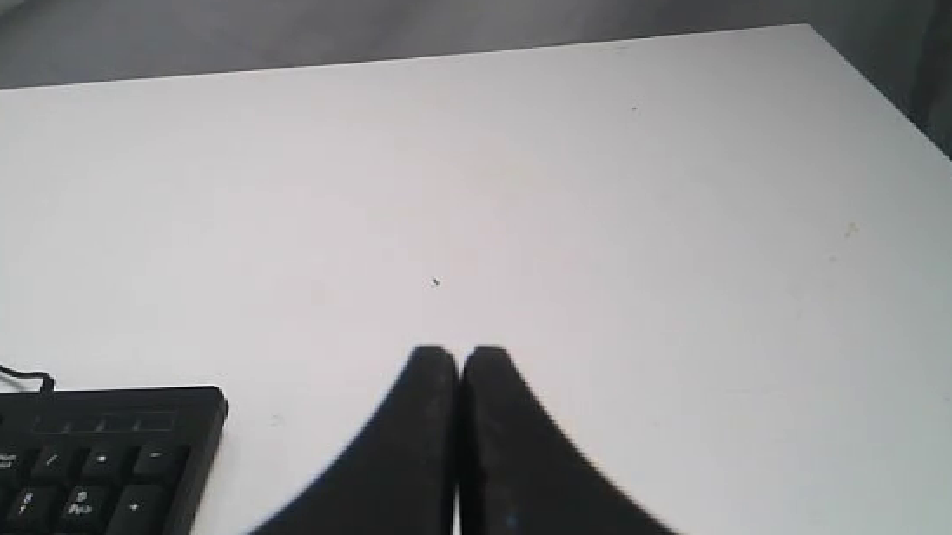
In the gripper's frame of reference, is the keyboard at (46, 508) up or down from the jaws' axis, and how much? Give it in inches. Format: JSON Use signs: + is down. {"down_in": 4.9}
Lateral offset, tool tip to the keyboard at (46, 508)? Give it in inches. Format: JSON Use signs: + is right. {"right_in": -5.4}
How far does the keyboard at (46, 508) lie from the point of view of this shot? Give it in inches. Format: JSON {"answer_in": 11.7}
